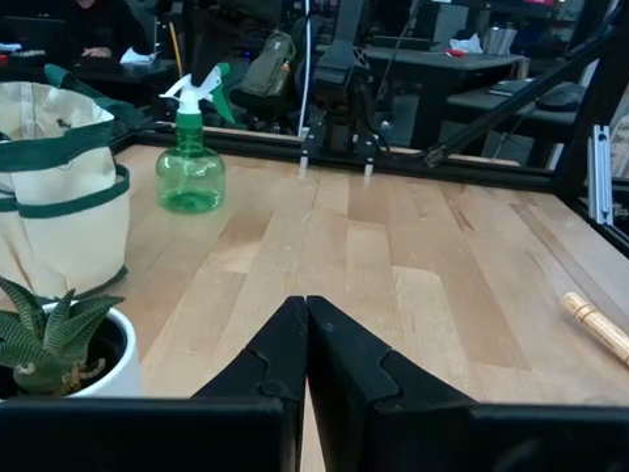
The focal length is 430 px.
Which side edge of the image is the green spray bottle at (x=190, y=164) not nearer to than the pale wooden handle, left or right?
right

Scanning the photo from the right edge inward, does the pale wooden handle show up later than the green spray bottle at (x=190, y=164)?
no

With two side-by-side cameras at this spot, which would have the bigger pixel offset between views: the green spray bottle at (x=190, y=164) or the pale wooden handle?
the pale wooden handle

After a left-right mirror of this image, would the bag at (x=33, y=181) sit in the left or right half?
right

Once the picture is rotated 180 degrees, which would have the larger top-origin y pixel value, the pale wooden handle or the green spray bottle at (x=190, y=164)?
the green spray bottle

